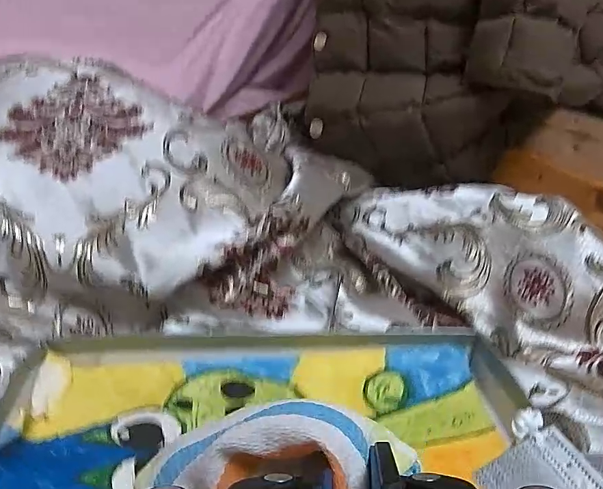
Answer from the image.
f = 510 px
> Please report the distance between the lens and the brown quilted jacket at (454, 20). In millimetres, please.
629 millimetres
> how far away is the shallow grey-rimmed tray at (10, 401) from the camera in this shot
In millimetres, please.
311 millimetres
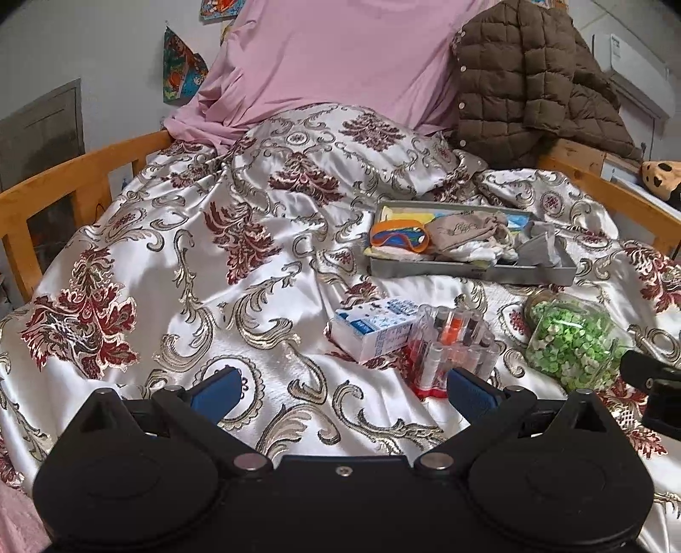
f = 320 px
> Please report the distance between the lens and the grey cloth at (540, 246). In millimetres, please.
429 millimetres
> how far away is the grey tray at (430, 269) from the camera in this shot
In millimetres, please.
476 millimetres
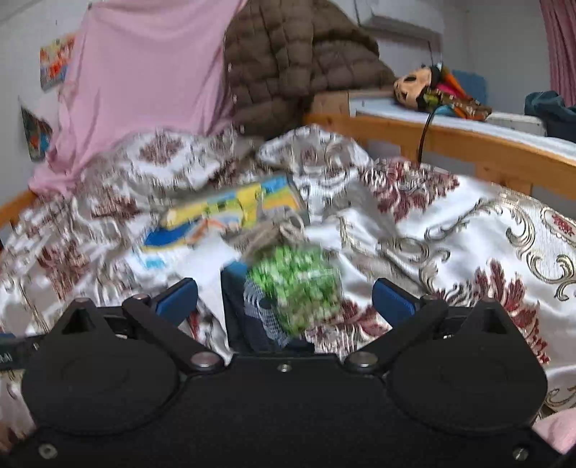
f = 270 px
> Please report the distance between the lens and the spot at (211, 21). In millimetres, please.
1002 millimetres
> how far away is the spot at (164, 335) from the camera in this shot
In millimetres, please.
67 millimetres
